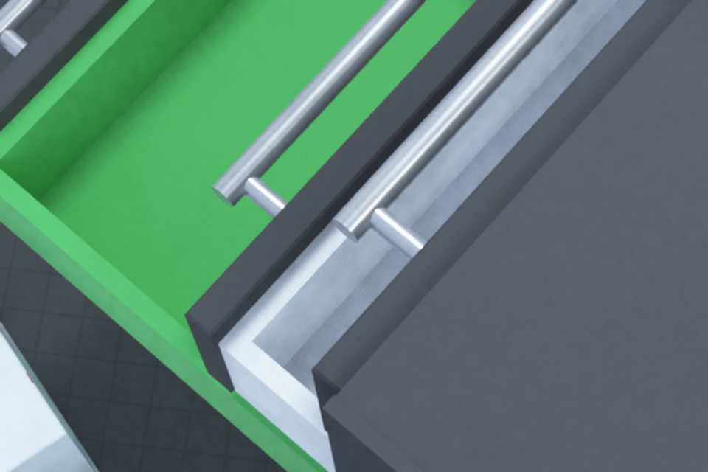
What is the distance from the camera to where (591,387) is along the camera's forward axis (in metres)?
0.626

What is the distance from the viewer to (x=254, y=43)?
3.124 feet

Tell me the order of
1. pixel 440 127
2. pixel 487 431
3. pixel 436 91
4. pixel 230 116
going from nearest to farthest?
1. pixel 487 431
2. pixel 440 127
3. pixel 436 91
4. pixel 230 116

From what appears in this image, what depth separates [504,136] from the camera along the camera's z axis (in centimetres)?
83.9

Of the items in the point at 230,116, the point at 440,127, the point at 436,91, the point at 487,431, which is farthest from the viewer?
the point at 230,116

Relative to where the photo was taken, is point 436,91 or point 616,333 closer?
point 616,333

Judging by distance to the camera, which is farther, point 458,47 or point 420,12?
point 420,12

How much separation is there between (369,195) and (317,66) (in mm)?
266

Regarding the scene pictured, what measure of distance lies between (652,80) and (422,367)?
0.363ft

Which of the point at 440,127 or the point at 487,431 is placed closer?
the point at 487,431

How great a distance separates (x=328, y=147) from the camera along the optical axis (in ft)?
3.074

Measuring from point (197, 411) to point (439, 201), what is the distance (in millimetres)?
306

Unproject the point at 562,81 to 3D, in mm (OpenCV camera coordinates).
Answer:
(80, -59, 845)

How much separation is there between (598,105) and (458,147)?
0.157m

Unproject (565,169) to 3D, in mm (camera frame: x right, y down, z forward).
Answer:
(62, -19, 646)

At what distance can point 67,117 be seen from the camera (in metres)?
0.897

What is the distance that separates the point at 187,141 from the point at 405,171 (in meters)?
0.263

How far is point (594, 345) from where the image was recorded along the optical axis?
629 millimetres

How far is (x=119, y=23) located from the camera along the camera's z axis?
0.886m

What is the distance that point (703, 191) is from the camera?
642 mm

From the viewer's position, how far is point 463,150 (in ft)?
2.675

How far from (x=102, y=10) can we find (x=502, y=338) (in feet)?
1.002

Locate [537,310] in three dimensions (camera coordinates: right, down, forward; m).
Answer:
(0.053, 0.021, 0.633)
